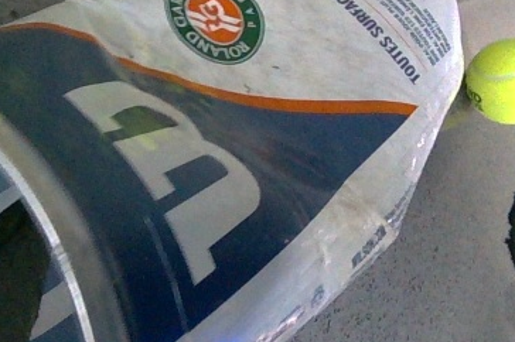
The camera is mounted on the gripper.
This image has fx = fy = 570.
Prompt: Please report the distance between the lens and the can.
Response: 11.2 cm

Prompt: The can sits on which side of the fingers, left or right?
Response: Left

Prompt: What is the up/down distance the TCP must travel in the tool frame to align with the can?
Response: 0.5 cm up

